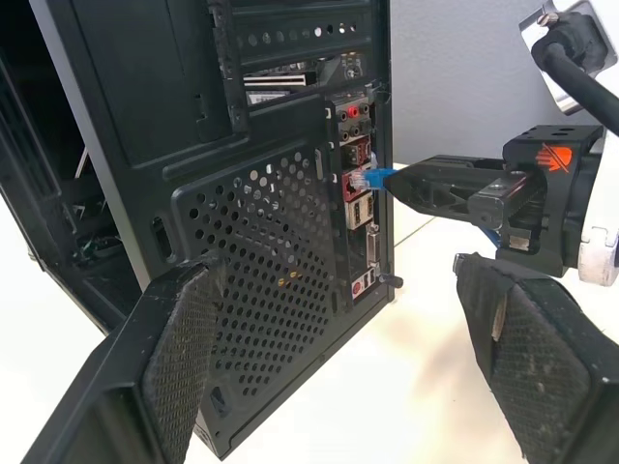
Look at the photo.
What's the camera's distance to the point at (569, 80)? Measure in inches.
4.1
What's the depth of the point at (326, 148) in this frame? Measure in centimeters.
22.1
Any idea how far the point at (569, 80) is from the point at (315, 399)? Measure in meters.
0.232
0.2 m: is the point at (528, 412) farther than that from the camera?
No
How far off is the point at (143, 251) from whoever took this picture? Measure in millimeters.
156
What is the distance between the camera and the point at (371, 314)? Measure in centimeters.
31.1
